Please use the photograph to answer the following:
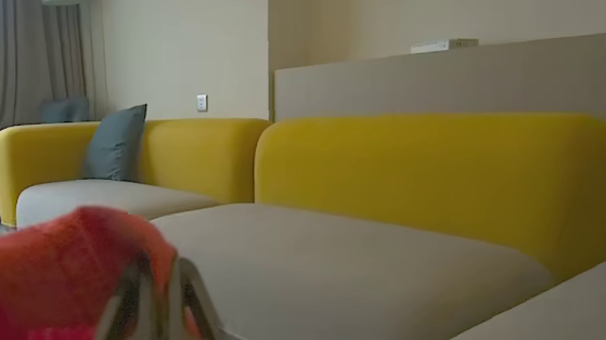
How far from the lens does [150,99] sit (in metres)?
3.131

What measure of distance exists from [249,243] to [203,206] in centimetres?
64.8

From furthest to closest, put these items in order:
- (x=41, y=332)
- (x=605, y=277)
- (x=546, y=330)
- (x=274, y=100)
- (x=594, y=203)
1. (x=274, y=100)
2. (x=594, y=203)
3. (x=605, y=277)
4. (x=546, y=330)
5. (x=41, y=332)

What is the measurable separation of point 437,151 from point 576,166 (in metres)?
0.332

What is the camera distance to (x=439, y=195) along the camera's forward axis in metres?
1.580

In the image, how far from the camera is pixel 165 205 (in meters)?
1.938

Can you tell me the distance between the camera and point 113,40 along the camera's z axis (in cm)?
334.7

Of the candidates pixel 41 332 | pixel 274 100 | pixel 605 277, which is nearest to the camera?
pixel 41 332

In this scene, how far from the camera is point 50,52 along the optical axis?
3406mm

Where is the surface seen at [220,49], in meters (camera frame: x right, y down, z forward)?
(-0.415, -0.603, 2.658)

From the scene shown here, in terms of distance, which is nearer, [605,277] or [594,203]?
[605,277]

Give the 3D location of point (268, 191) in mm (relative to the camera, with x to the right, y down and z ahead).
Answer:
(-138, 80, 2051)

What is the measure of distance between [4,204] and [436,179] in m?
2.239

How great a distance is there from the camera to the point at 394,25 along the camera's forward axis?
235.7 cm

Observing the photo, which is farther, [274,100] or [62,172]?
[62,172]

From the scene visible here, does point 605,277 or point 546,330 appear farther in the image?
point 605,277

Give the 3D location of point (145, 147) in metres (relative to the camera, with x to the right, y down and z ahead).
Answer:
(-0.792, -0.119, 2.604)

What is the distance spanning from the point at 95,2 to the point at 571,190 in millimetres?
3112

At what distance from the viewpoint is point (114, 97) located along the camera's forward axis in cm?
339.9

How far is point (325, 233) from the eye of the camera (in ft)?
4.730

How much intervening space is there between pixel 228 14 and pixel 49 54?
1.573 meters

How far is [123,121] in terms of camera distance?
2.654 metres

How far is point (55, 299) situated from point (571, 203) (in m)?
1.450
